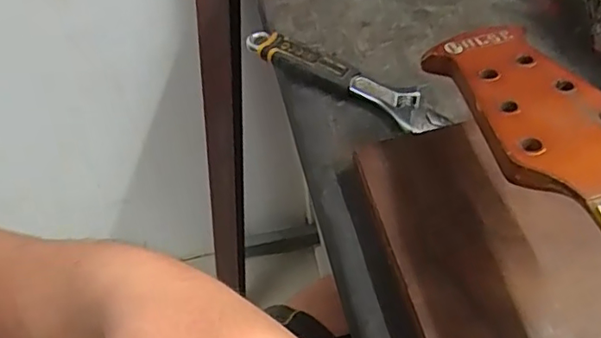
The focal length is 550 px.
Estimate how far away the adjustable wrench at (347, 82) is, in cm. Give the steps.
Opposite edges: (256, 31), (444, 127)
Actual size across the line of sight ≈ 17.9 cm
Size in the image = √((444 − 256)² + (127 − 31)²) = 211 px
Depth = focal length × actual size ÷ size in the image = 550 × 17.9 ÷ 211 = 46.7 cm
